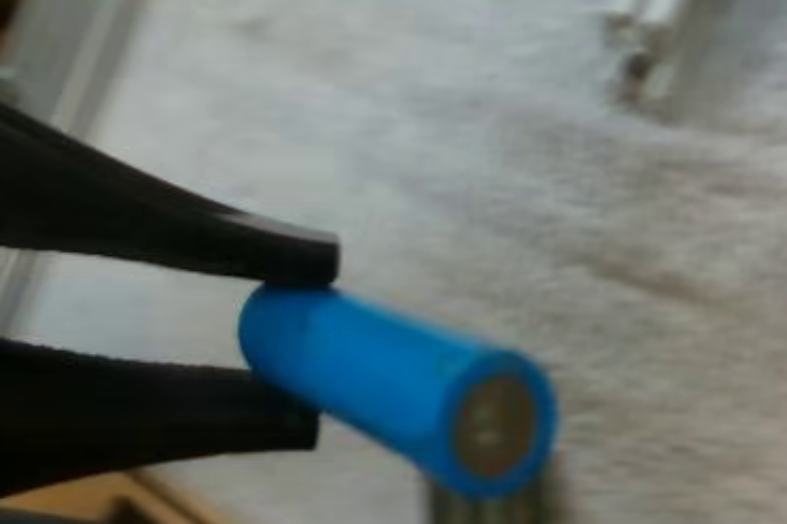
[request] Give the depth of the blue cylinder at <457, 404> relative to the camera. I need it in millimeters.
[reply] ~153 millimeters
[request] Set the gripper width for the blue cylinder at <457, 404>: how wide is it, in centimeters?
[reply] ~1.7 centimeters
